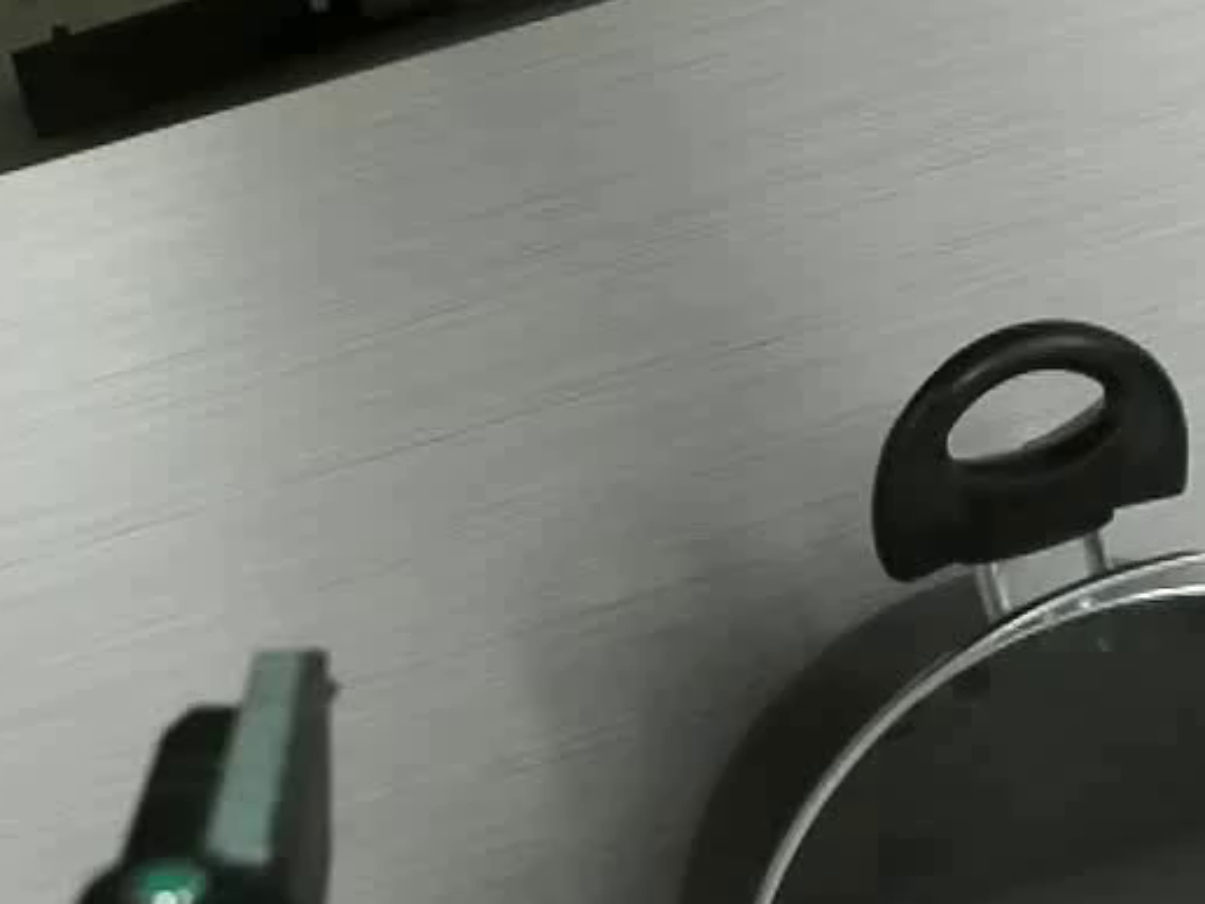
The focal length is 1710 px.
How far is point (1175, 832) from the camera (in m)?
0.447
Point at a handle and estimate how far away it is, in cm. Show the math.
Location: (1021, 501)
Opposite edges: (874, 485), (1175, 392)
Span in pixels = sqrt((1175 - 874)^2 + (485 - 392)^2) = 315 px
Physical span: about 7.5 cm
Depth = focal length * physical span / span in pixels = 1710 * 7.5 / 315 = 40.7 cm
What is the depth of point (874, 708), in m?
0.459
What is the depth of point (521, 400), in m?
0.534
